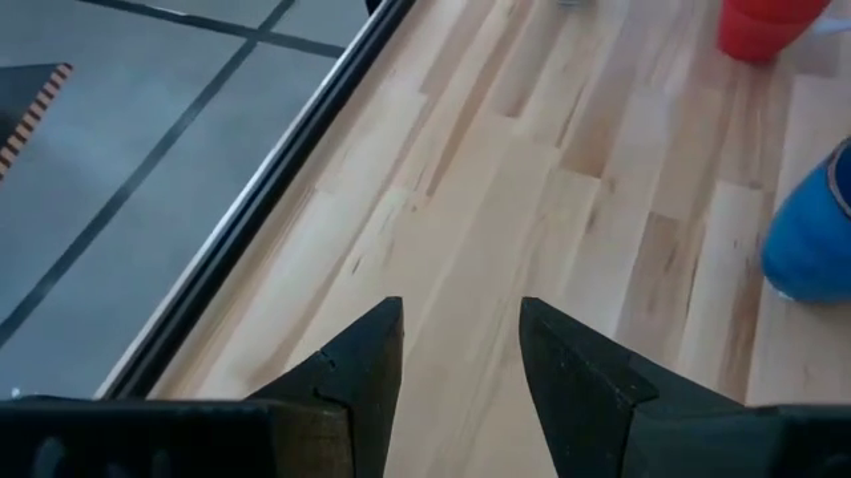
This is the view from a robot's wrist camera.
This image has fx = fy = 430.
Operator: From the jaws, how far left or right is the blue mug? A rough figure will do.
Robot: 22 centimeters right.
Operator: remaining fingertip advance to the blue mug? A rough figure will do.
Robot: 15 centimeters.
